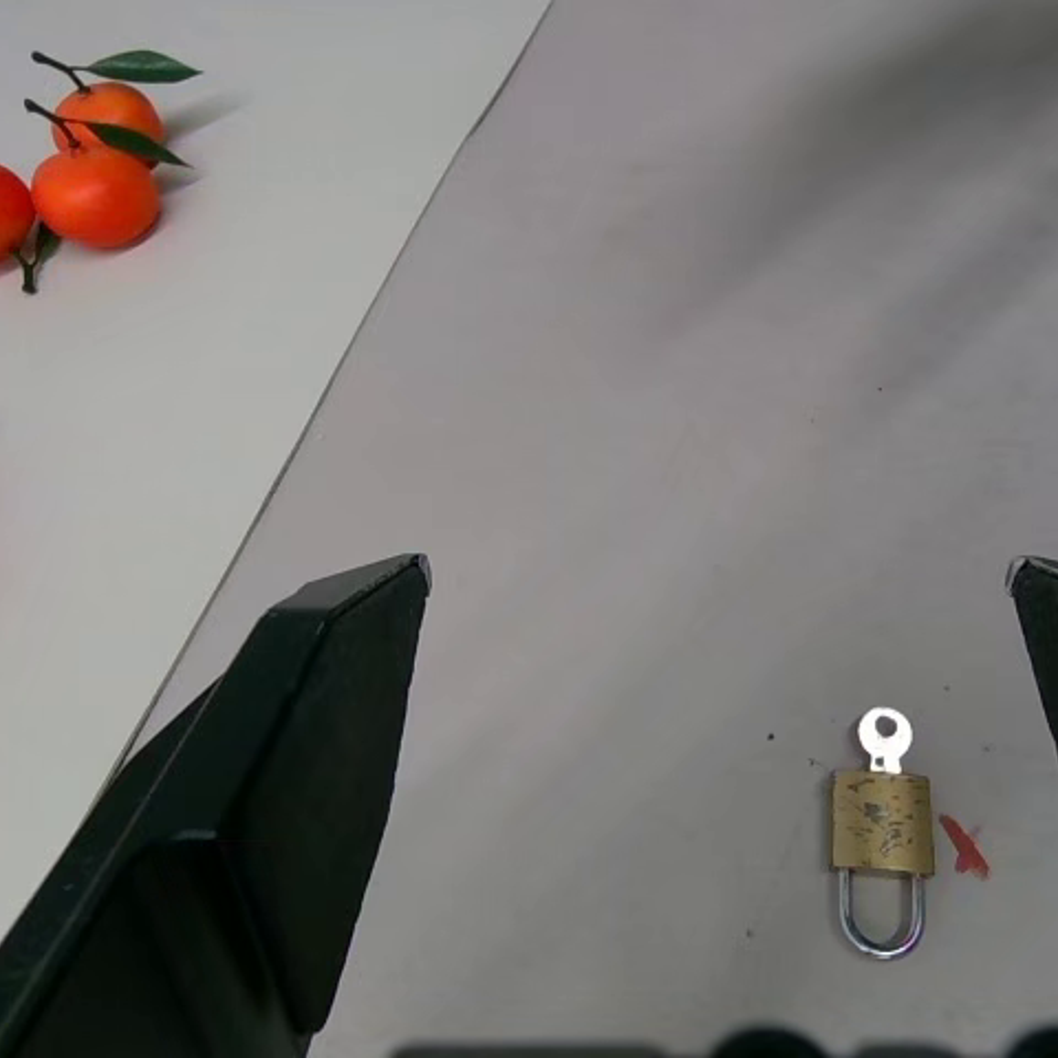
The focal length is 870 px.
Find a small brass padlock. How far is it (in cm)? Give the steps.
Location: (880, 810)
Opposite edges: (882, 708), (882, 959)
Size in the image = 959 - 708 = 251 px
Actual size ≈ 5.5 cm
Distance from the camera = focal length × actual size / size in the image = 870 × 5.5 / 251 = 19.1 cm
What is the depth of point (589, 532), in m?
0.247
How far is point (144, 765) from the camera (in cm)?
6.4
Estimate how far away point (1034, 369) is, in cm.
26.6
